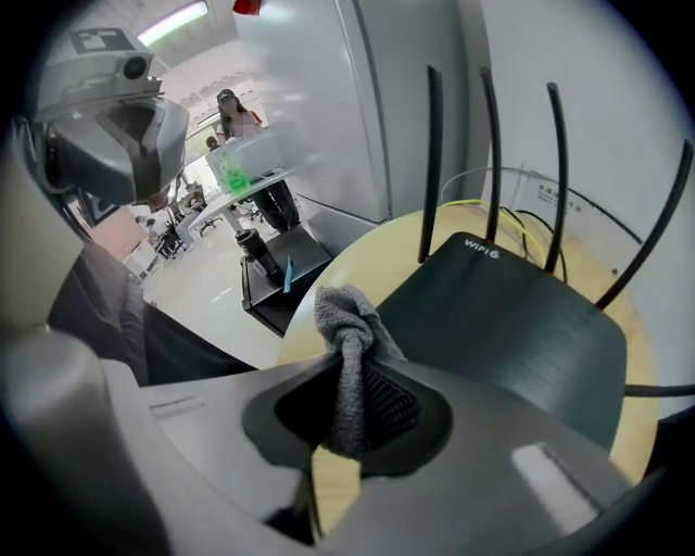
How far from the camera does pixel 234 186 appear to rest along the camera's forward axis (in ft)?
2.117

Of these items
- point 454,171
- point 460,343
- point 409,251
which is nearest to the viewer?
point 460,343

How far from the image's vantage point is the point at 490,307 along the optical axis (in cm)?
10.8

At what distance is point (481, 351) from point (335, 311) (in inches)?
4.27

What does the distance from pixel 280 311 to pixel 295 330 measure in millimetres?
492

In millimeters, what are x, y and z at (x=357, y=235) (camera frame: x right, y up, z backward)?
(24, 110, -453)

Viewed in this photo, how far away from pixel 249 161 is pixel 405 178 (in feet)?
2.621

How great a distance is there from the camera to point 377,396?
0.251ft

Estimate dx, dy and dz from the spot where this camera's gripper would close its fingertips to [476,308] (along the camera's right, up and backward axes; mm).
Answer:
(110, 25, -5)

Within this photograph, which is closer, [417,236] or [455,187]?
[417,236]

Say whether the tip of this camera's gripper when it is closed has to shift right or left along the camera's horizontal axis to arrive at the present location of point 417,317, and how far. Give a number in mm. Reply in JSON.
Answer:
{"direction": "right", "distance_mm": 61}

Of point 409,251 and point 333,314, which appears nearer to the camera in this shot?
point 333,314

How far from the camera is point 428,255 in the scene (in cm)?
17.9

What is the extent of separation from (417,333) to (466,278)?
0.073 meters

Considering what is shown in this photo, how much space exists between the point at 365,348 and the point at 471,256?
0.465ft

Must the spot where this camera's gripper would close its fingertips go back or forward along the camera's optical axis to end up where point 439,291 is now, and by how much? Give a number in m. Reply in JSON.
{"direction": "forward", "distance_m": 0.025}

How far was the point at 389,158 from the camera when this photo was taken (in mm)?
288

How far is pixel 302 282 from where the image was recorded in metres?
0.605

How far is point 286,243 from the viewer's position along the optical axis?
2.530 feet

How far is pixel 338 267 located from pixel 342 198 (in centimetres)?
24.7

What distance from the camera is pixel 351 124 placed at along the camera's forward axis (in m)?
0.231

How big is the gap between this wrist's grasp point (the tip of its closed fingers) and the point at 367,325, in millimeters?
27

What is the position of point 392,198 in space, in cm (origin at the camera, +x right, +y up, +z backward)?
(10.0, 17.4, -35.0)

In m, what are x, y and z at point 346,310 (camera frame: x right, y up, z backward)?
(-0.002, -0.025, -0.113)

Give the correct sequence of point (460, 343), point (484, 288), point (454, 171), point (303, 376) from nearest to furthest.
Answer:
point (303, 376) → point (460, 343) → point (484, 288) → point (454, 171)

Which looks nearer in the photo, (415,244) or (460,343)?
(460,343)

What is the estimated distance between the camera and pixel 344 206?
1.378 ft
